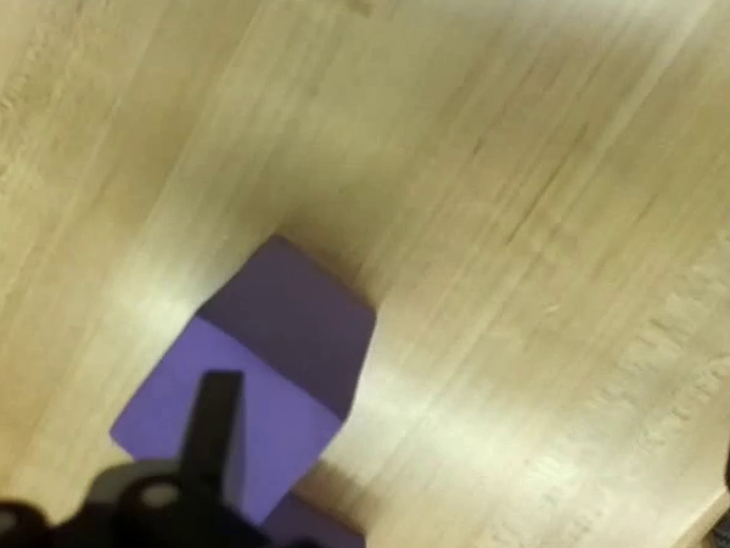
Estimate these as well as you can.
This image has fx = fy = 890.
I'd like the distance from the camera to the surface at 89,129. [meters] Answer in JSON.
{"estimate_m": 0.252}
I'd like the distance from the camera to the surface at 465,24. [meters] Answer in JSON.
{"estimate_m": 0.232}
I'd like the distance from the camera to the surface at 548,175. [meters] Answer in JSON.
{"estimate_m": 0.238}
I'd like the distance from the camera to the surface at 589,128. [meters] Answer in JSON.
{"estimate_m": 0.235}
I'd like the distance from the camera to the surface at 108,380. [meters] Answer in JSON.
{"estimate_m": 0.269}
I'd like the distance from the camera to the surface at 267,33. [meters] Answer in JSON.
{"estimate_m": 0.239}
